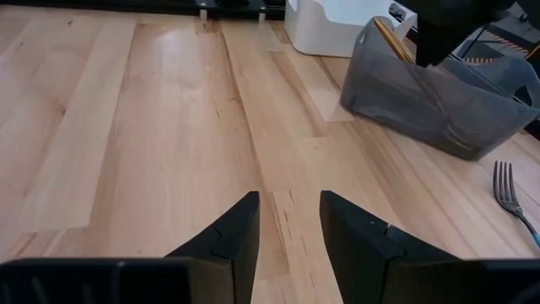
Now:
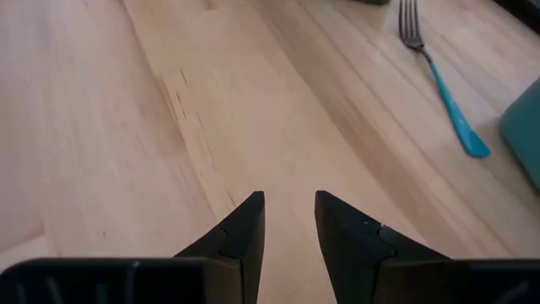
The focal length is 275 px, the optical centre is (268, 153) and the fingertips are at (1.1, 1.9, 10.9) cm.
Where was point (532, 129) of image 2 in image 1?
out of view
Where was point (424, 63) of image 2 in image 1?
[526, 231]
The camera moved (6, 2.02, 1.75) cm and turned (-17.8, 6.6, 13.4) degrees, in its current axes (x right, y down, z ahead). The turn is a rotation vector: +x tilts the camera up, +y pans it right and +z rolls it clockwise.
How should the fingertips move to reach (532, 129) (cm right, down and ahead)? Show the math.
Match in image 1: out of view, so can't triangulate
Depth by eye ≈ 18.9 cm
Right of the camera ≈ 18.4 cm
Down from the camera ≈ -1.7 cm
From the fingertips = (right, down, depth) − fingertips = (18.4, -1.7, 18.9) − (1.1, 1.9, 10.9) = (17.3, -3.6, 8.0) cm
If I closed now, would that point be between the fingertips? no
